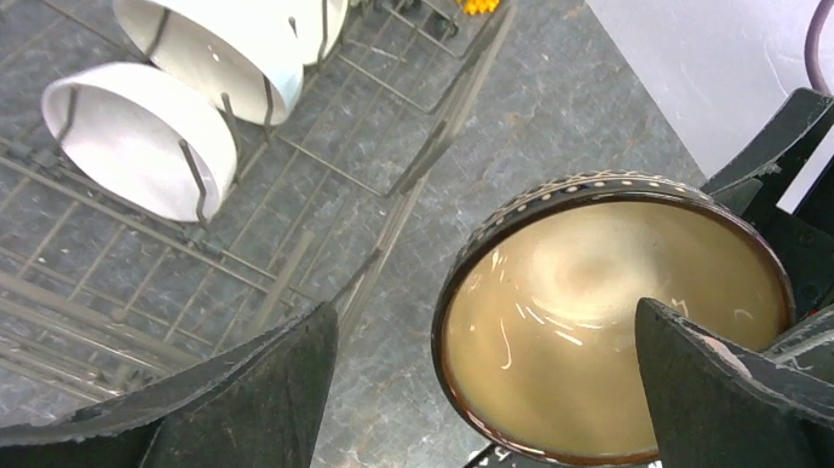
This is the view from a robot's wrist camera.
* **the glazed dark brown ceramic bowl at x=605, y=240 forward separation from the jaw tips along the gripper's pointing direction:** 0.028 meters
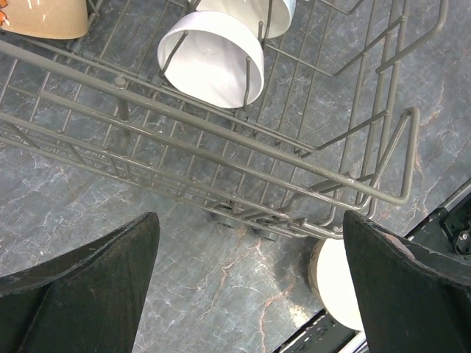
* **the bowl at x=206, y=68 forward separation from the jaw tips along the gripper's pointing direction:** 0.240 meters
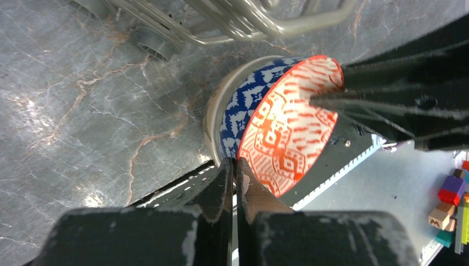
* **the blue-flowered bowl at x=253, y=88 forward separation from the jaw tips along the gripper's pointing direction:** 0.032 meters
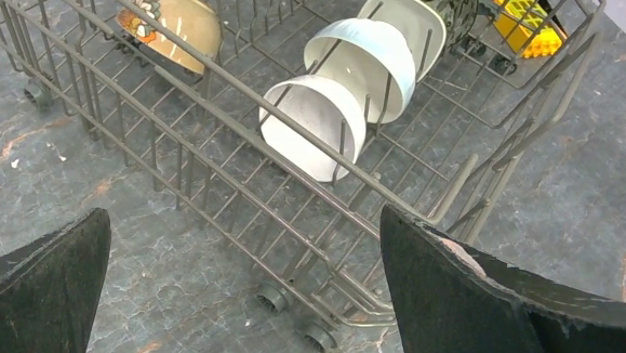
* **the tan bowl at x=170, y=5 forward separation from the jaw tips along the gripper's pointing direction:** 0.322 meters
